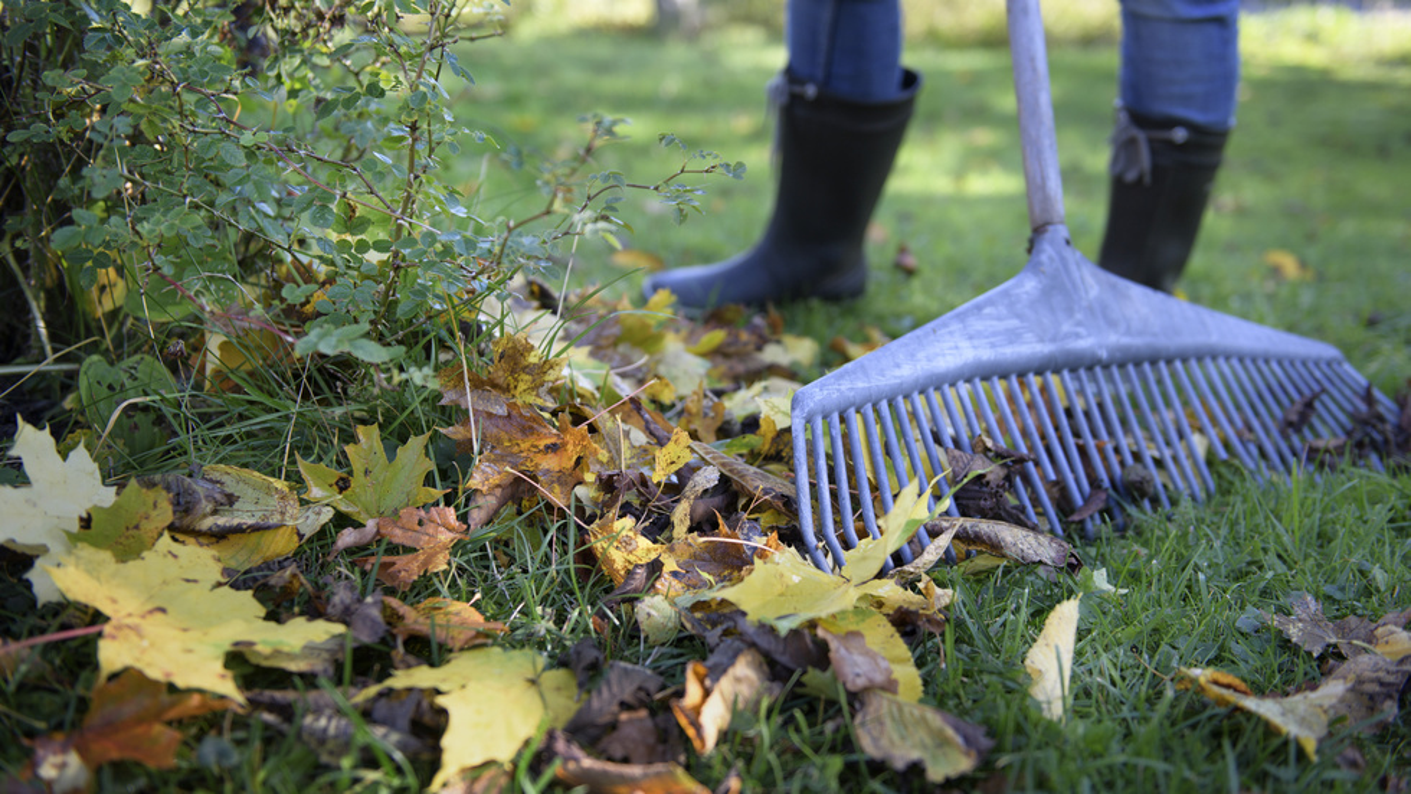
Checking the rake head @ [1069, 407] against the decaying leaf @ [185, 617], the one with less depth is the decaying leaf.
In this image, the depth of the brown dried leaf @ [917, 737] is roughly 57.5 cm.
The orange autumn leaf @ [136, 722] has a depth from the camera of 54.6 cm.
